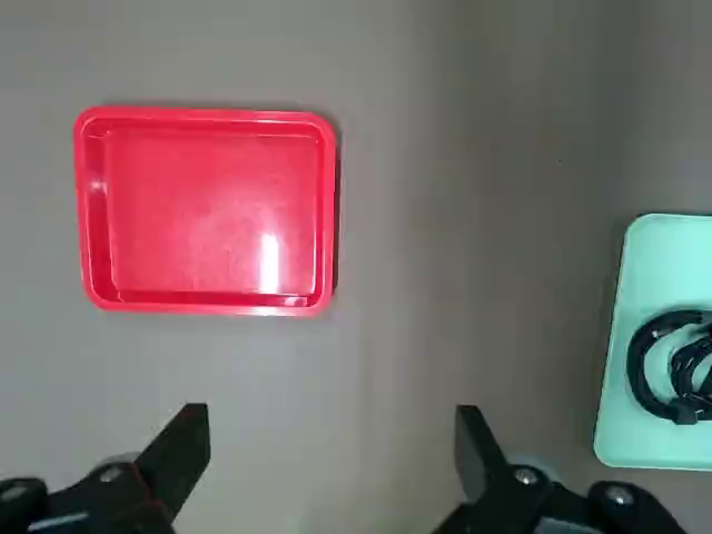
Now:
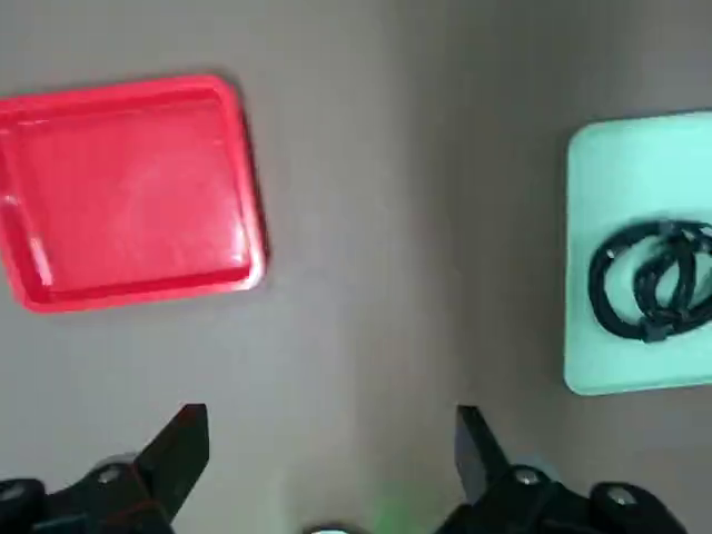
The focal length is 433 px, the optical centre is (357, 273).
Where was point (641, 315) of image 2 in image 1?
[674, 396]
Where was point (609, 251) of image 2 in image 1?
[654, 331]
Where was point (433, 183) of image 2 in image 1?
[500, 243]
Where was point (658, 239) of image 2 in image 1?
[697, 327]
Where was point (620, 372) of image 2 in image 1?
[647, 448]
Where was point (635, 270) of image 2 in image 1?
[672, 353]
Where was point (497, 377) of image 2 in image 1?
[530, 437]
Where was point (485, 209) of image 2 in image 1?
[544, 275]
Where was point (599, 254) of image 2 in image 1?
[642, 332]
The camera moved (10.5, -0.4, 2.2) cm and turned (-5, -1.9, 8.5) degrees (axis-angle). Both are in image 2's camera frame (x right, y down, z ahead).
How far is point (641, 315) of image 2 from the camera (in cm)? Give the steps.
Same point in image 1: (674, 396)
Lens distortion: small
Without the rotation = (674, 396) rotated by (5, 1.9, -8.5) degrees = (703, 310)
Disparity in x = 703 - 641 = 62 px
Pixels from centre = 703 - 357 = 346 px
Depth = (focal length · move right - pixels from centre · move ahead) / disparity = (433 · 10.5 - 346 · 2.2) / 62 = (4546.5 - 761.2) / 62 = 3785.3 / 62 = 61.1 cm
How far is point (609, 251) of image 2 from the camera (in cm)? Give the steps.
Same point in image 1: (654, 331)
Lens distortion: small
Without the rotation = (654, 331) rotated by (5, 1.9, -8.5) degrees = (677, 248)
Disparity in x = 677 - 609 = 68 px
Pixels from centre = 677 - 357 = 320 px
Depth = (focal length · move right - pixels from centre · move ahead) / disparity = (433 · 10.5 - 320 · 2.2) / 68 = (4546.5 - 704) / 68 = 3842.5 / 68 = 56.5 cm
